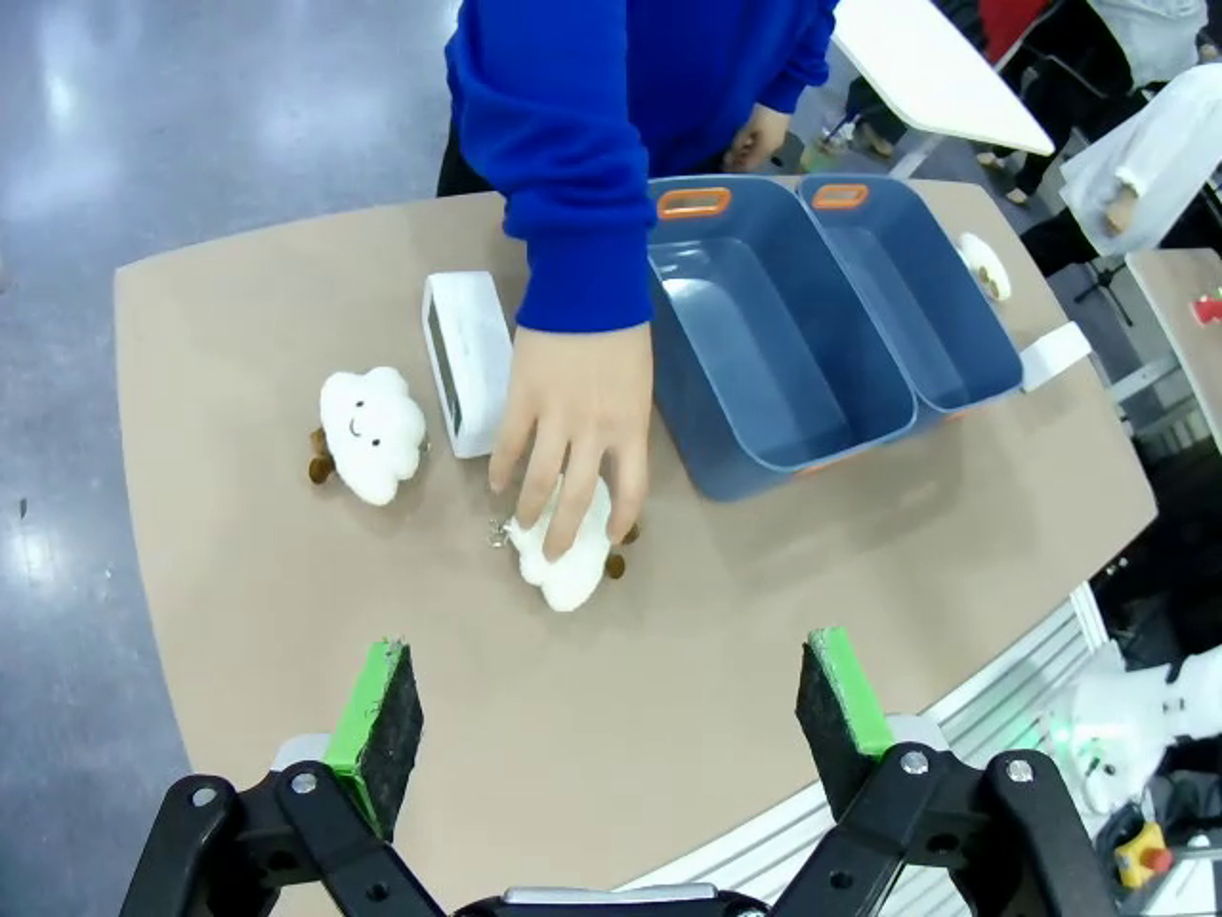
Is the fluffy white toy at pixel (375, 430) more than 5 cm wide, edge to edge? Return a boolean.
True
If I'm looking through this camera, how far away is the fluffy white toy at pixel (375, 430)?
45.6 cm.
